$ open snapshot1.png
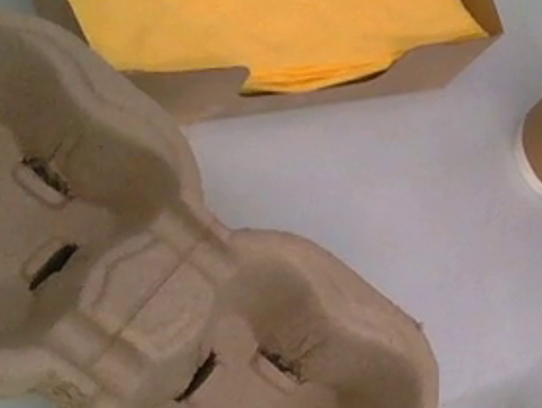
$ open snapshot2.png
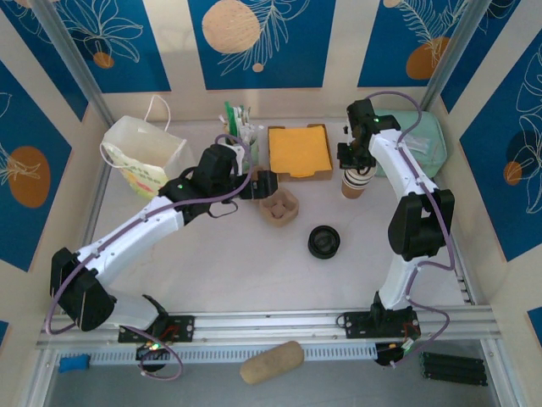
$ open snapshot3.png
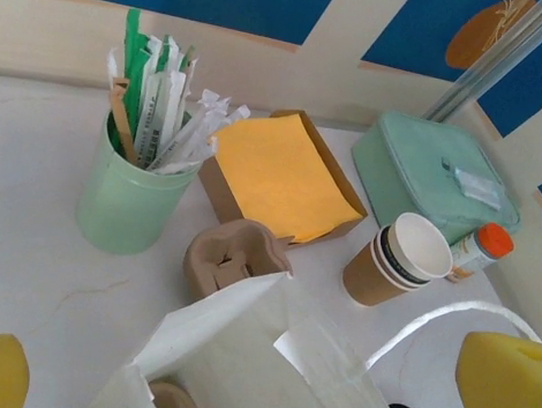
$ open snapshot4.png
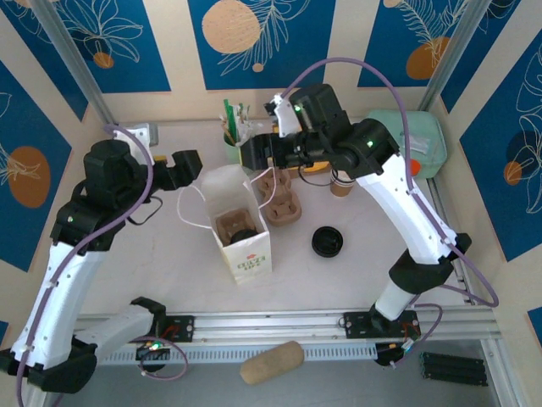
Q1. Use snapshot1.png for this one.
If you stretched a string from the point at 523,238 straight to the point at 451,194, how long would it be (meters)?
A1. 0.050 m

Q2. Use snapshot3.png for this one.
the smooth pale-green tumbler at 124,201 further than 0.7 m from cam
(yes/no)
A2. no

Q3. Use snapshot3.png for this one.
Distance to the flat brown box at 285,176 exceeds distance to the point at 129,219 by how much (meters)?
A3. 0.208 m

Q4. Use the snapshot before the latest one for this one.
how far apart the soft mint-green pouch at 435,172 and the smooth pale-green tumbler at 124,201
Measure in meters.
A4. 0.537 m

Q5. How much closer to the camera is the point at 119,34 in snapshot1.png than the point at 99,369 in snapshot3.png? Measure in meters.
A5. 0.113 m

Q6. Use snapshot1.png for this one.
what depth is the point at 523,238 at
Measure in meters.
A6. 0.414 m

